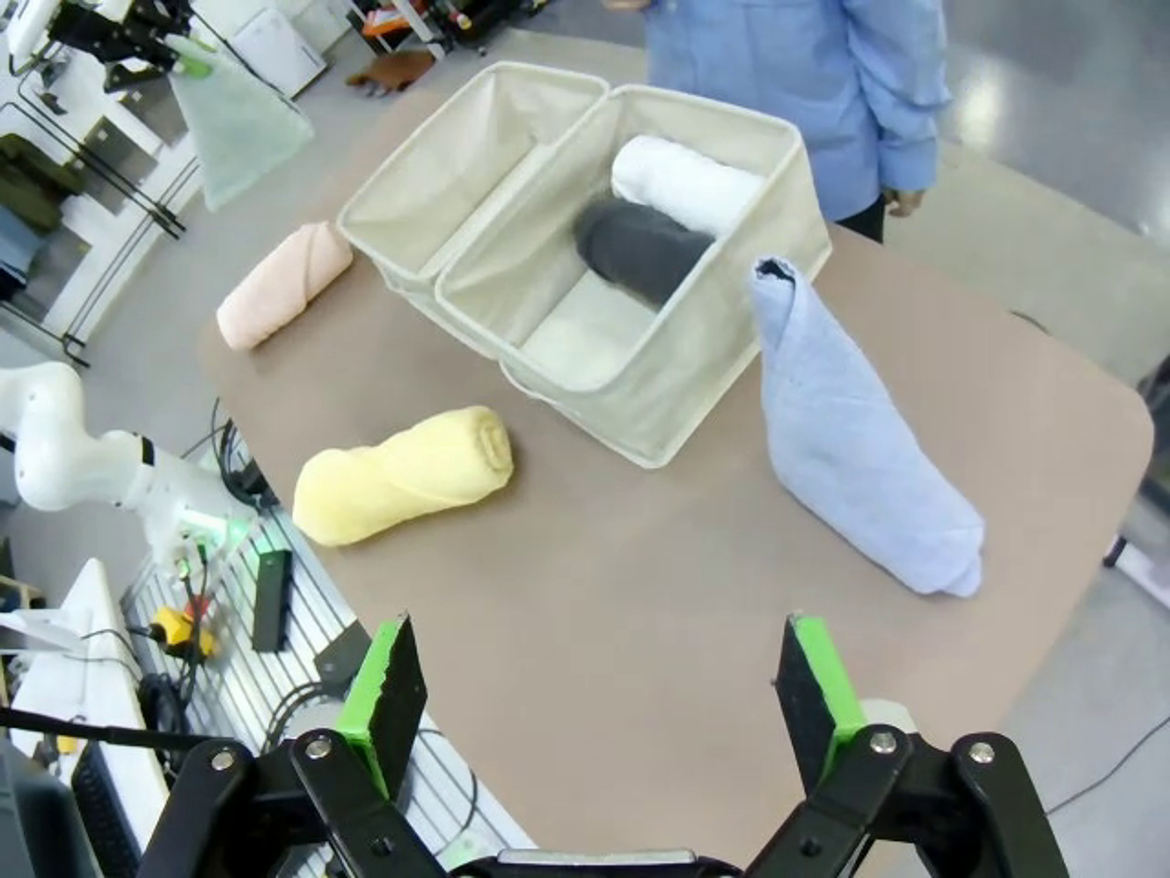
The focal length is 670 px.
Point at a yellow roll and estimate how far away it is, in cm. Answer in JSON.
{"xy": [448, 461], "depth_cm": 56.6}
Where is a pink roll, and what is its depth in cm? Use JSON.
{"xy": [315, 255], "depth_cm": 81.5}
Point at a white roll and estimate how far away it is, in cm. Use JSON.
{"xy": [660, 174], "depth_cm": 58.2}
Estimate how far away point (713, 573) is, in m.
0.510
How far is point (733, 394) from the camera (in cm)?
56.1
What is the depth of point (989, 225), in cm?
146.2
